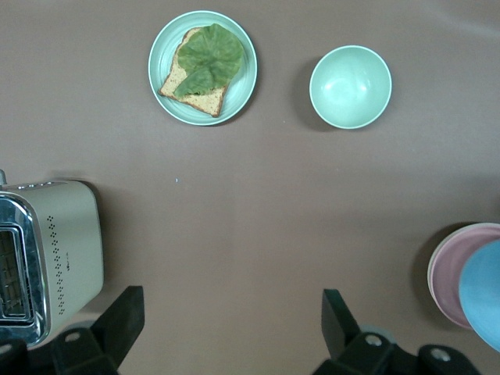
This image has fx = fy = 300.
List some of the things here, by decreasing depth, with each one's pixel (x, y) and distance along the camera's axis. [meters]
1. pink bowl: [446, 264], 0.551 m
2. mint green plate: [242, 86], 0.551 m
3. bread slice: [211, 103], 0.549 m
4. mint green bowl: [350, 87], 0.538 m
5. green lettuce leaf: [212, 55], 0.532 m
6. white toaster: [51, 262], 0.472 m

